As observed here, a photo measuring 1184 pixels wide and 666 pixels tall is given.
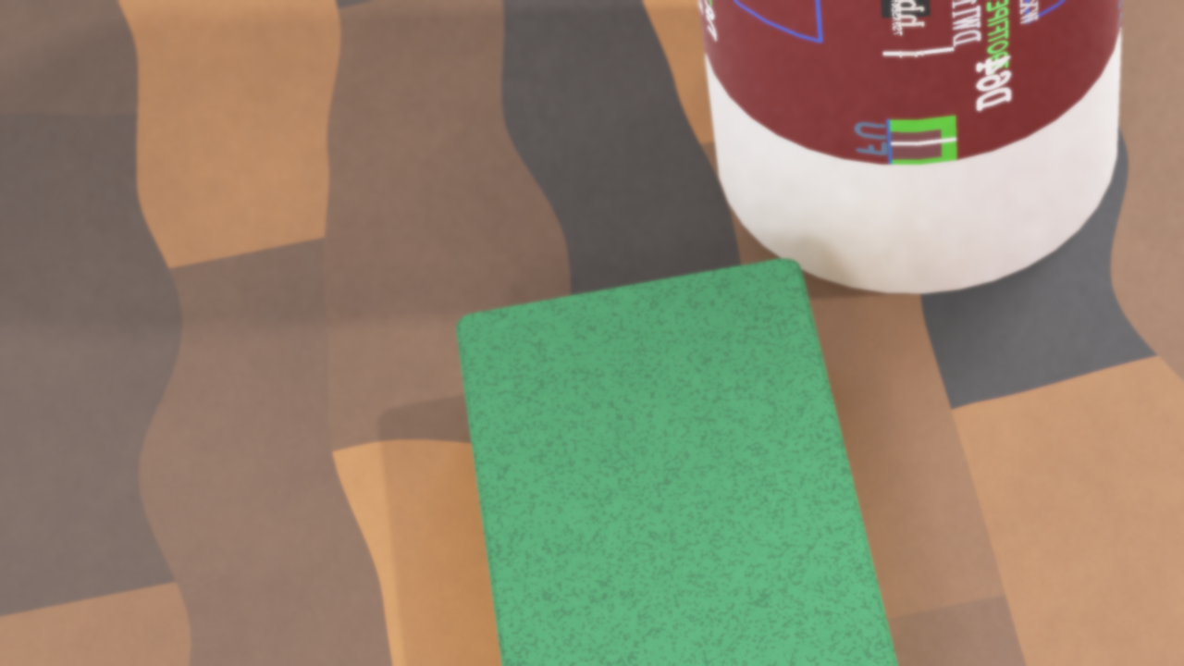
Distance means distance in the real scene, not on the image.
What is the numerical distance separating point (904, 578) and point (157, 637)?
14.9 cm

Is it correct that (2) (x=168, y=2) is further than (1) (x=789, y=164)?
Yes

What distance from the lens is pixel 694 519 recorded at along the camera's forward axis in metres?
0.55

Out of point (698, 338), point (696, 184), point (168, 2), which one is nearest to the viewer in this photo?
point (698, 338)

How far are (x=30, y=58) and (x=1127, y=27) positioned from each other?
25.8 centimetres

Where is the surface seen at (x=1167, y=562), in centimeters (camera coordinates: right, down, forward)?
(11.2, 4.5, 56.2)

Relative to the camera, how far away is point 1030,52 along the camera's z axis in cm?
56.5

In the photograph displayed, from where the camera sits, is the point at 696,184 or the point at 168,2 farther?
the point at 168,2

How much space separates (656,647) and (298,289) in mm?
146

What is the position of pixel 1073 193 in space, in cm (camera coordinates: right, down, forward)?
(10.1, -2.9, 60.8)

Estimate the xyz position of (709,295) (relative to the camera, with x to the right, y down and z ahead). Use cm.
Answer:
(2.4, -0.8, 57.9)

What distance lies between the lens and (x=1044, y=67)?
571 mm

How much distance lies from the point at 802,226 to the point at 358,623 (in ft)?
0.41

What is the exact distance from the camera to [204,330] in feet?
2.06

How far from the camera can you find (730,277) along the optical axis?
0.58m

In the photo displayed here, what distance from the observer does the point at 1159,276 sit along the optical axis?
608 millimetres

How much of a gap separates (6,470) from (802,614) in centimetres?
18.3

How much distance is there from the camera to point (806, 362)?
0.57 m

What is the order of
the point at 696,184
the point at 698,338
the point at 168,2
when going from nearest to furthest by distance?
the point at 698,338
the point at 696,184
the point at 168,2

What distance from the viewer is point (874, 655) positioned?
1.709 feet

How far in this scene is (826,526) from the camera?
540 millimetres

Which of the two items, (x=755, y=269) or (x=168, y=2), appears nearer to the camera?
(x=755, y=269)

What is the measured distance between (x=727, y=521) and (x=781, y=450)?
0.02 m
